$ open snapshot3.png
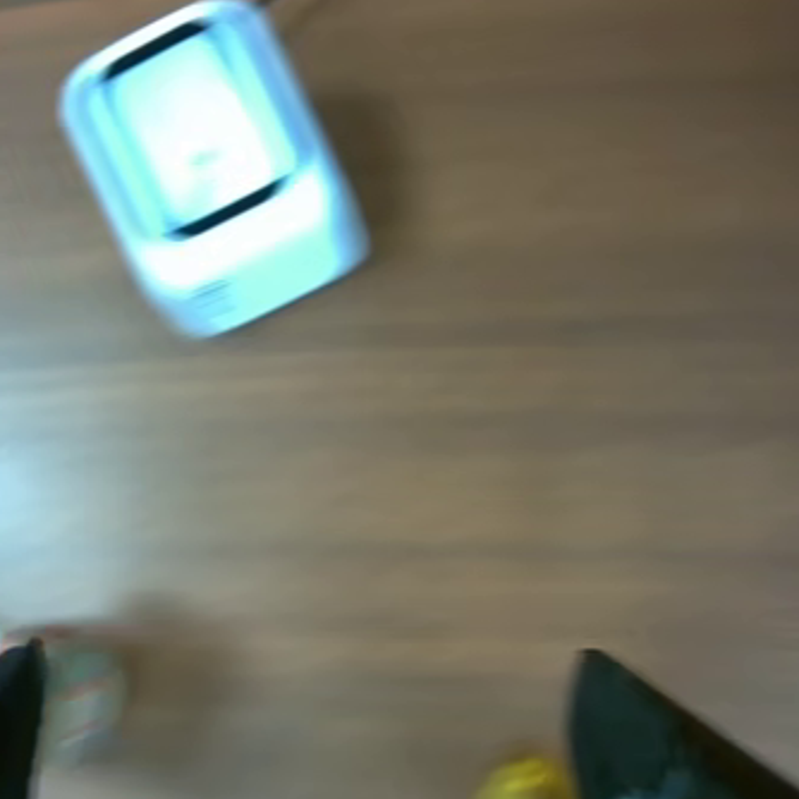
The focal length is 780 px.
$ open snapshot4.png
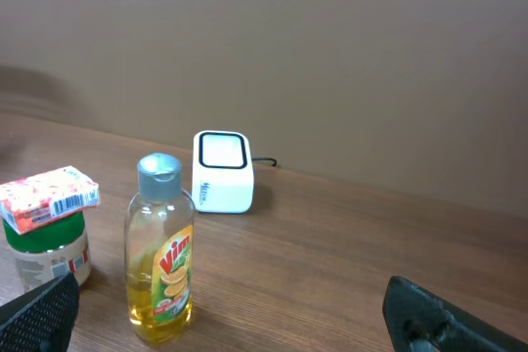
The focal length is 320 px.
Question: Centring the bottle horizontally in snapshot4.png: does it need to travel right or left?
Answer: right

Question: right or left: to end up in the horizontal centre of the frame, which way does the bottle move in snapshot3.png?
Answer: left

